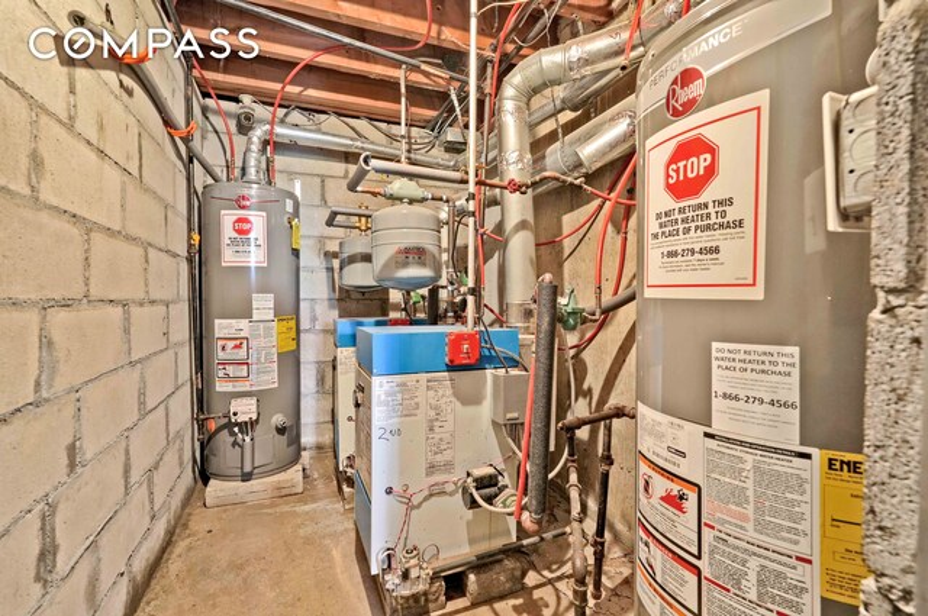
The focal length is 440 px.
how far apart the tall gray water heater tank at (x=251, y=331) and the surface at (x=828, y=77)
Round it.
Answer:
about 2.29 m
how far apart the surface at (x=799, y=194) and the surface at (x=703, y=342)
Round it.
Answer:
about 0.28 m
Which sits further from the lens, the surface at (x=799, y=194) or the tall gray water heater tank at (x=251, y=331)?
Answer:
the tall gray water heater tank at (x=251, y=331)
